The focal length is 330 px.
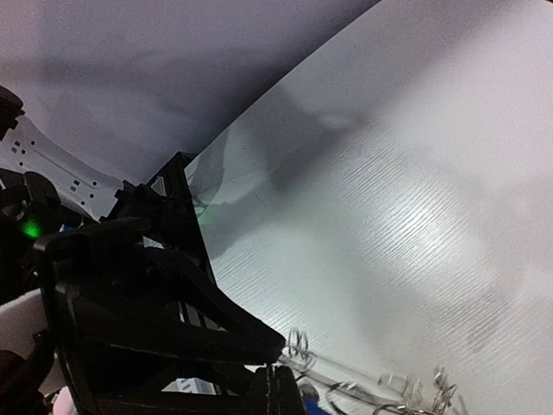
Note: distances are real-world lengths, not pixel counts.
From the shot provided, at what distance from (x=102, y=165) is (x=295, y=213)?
484 millimetres

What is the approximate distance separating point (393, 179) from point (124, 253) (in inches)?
12.57

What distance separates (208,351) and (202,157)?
1.861 ft

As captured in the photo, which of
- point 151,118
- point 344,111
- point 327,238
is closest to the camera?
point 327,238

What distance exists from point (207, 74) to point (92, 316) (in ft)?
1.95

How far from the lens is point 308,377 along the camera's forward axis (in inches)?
12.92

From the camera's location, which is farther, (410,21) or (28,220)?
(410,21)

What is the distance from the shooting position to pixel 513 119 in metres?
0.31

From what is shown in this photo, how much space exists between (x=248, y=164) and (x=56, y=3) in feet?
1.50

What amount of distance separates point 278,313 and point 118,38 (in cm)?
53.1

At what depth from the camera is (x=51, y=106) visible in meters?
0.52

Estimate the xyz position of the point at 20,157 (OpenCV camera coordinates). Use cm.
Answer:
(-34.5, -6.9, 34.4)

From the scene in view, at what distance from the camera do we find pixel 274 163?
19.91 inches

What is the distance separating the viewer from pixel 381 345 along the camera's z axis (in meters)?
0.30

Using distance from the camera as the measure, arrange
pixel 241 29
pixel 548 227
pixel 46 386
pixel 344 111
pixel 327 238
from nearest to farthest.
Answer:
pixel 46 386 < pixel 548 227 < pixel 327 238 < pixel 344 111 < pixel 241 29

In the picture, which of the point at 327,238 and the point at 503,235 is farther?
the point at 327,238

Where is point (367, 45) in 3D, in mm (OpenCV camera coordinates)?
(158, -281, 504)

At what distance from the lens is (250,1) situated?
52.7cm

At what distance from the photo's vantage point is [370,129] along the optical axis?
0.43 meters

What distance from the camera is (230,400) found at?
0.374 ft

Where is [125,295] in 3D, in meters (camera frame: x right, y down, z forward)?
(-0.063, 0.036, 0.123)

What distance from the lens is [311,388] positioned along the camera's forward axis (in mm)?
320

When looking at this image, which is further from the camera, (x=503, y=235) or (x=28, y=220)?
(x=503, y=235)
